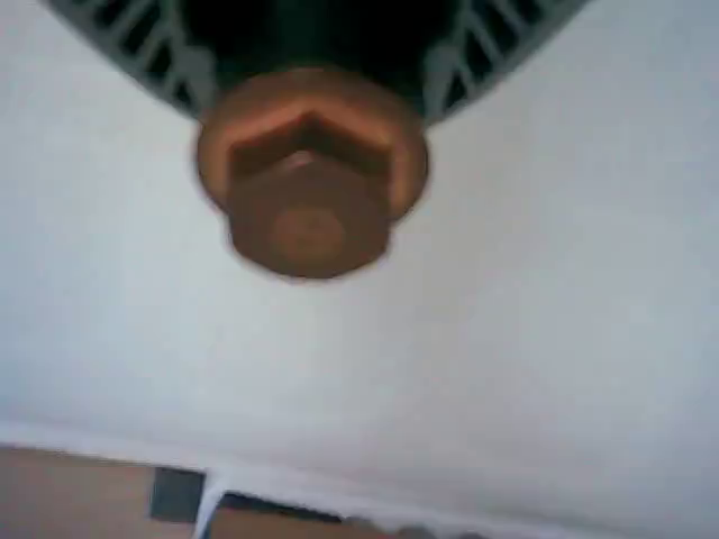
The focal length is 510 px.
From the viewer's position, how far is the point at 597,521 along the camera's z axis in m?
0.229

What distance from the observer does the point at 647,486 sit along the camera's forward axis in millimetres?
231

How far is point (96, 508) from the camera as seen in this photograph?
0.868 feet

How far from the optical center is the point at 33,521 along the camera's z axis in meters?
0.267

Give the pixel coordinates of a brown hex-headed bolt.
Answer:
(309, 181)
